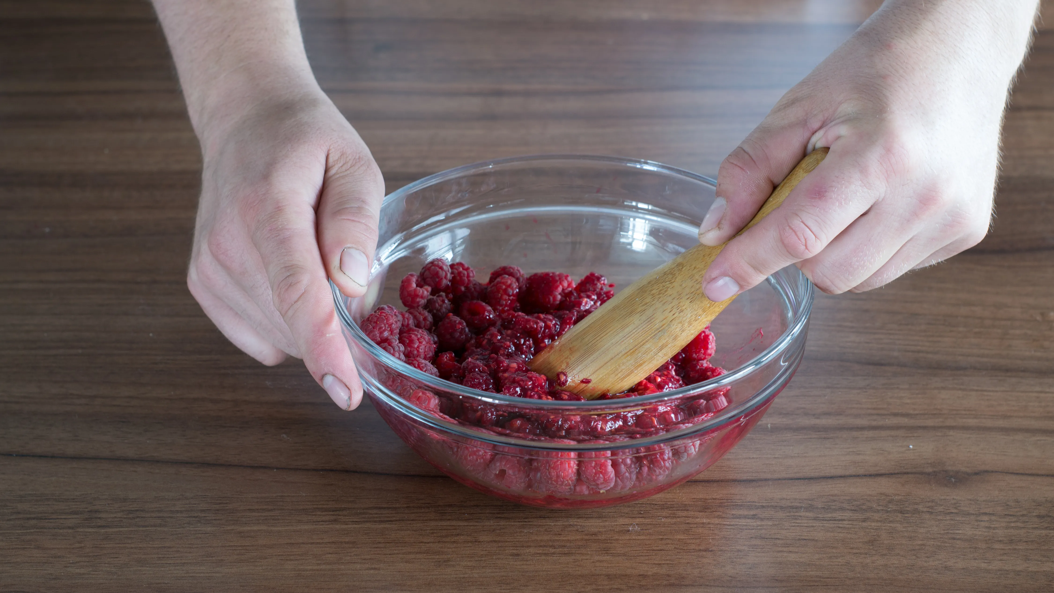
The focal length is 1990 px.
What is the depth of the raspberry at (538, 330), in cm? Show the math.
Edges: (519, 313), (550, 342)
Physical span ≈ 1.9 cm
Span in the image = √((550 - 519)² + (342 - 313)²) = 42 px
Depth = focal length · physical span / span in the image = 1990 · 1.9 / 42 = 90.0 cm
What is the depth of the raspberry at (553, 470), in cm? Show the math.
Edges: (530, 475), (577, 475)
Physical span ≈ 1.9 cm
Span in the image = 577 - 530 = 47 px
Depth = focal length · physical span / span in the image = 1990 · 1.9 / 47 = 80.4 cm
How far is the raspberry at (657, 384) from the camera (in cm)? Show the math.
Edges: (630, 390), (681, 379)
Physical span ≈ 2.2 cm
Span in the image = √((681 - 630)² + (390 - 379)²) = 52 px
Depth = focal length · physical span / span in the image = 1990 · 2.2 / 52 = 84.2 cm
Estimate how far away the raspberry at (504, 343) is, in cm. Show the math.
Edges: (466, 345), (534, 348)
Physical span ≈ 2.9 cm
Span in the image = √((534 - 466)² + (348 - 345)²) = 68 px
Depth = focal length · physical span / span in the image = 1990 · 2.9 / 68 = 84.9 cm
